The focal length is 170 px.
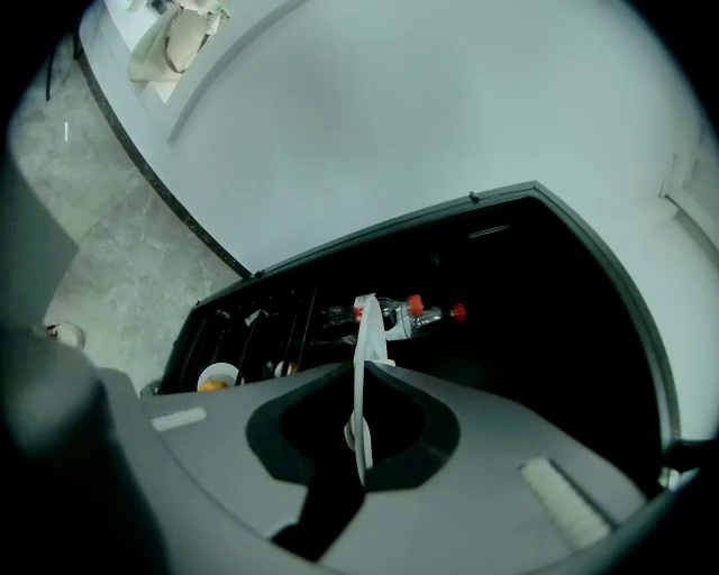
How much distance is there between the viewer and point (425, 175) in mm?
387

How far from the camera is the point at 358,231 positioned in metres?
0.25

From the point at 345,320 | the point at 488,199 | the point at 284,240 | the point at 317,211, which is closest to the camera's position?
the point at 488,199

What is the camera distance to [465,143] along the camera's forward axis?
305mm

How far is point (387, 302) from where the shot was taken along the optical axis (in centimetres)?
23.8

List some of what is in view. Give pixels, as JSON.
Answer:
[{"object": "plate", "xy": [362, 371]}]

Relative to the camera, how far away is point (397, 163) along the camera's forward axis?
1.225 feet

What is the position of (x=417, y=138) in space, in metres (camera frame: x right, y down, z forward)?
(0.135, -0.344, 0.321)

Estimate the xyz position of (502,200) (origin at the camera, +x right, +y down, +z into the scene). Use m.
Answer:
(0.176, -0.103, 0.162)

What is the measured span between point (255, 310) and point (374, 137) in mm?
528

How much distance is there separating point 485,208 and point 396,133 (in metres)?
0.31

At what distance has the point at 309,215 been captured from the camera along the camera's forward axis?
1.662 ft

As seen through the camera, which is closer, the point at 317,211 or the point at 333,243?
the point at 333,243

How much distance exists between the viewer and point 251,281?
1.087 ft

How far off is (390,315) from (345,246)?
0.12m

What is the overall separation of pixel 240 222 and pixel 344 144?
0.46m

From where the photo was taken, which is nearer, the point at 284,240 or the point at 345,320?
the point at 345,320

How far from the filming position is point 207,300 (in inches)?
17.39
